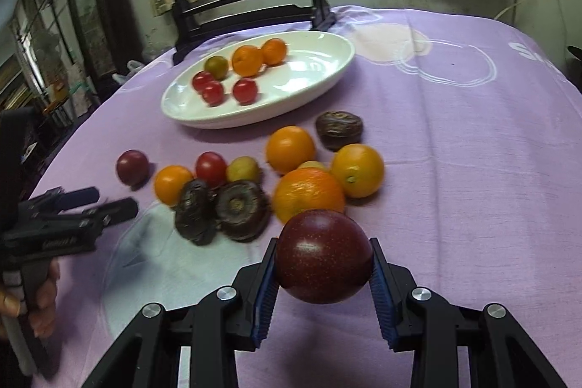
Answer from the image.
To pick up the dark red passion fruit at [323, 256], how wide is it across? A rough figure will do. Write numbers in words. Four centimetres.
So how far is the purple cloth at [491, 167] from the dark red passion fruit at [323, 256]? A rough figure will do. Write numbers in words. Sixteen centimetres.
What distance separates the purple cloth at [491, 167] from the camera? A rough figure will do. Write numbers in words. Eighteen centimetres.
